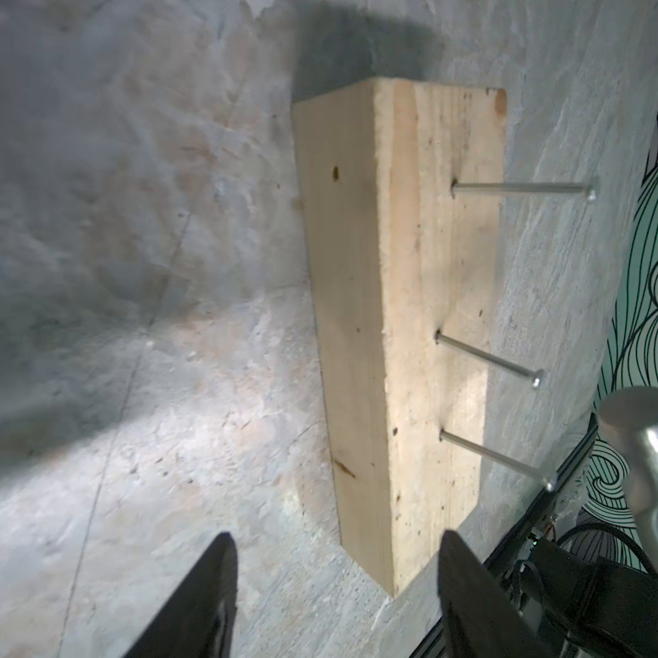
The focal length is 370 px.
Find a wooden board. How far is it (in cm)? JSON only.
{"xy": [400, 243], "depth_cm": 12.1}
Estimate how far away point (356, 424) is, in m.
0.156
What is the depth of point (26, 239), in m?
0.089
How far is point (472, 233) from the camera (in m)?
0.149
